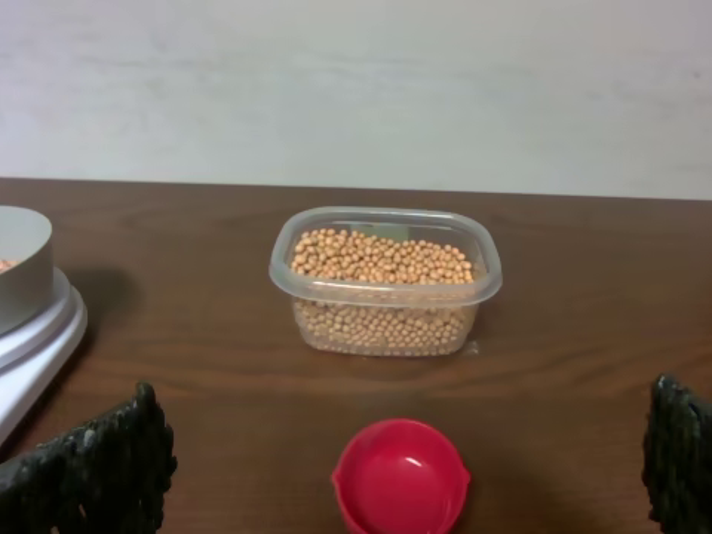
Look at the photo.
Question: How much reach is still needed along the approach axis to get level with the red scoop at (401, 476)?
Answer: 111 millimetres

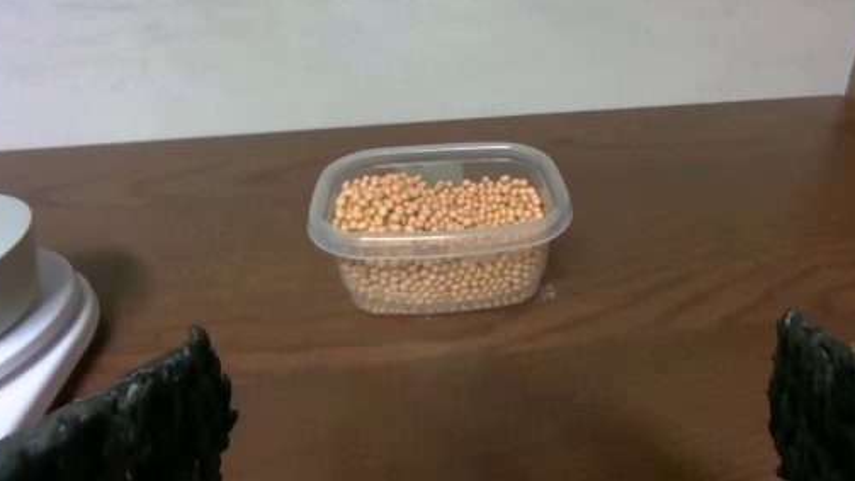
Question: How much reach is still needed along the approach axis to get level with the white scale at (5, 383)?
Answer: 137 millimetres

